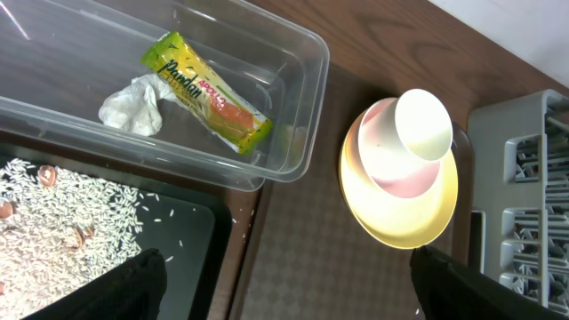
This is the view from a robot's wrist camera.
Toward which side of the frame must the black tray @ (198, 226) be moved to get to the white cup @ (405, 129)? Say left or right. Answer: right
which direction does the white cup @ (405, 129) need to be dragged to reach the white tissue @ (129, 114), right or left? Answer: left
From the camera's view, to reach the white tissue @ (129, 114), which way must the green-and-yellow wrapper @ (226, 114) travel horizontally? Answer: left
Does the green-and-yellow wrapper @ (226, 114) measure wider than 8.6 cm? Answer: no
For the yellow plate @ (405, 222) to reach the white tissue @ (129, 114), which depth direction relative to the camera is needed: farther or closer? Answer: closer
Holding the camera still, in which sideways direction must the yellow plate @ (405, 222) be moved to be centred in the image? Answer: left
